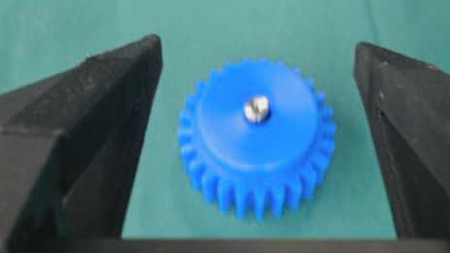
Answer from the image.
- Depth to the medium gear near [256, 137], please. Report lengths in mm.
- 299 mm
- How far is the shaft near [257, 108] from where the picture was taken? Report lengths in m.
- 0.306 m
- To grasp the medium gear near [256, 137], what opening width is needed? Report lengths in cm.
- 7.9 cm
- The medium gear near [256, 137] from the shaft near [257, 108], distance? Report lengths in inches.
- 0.6 in
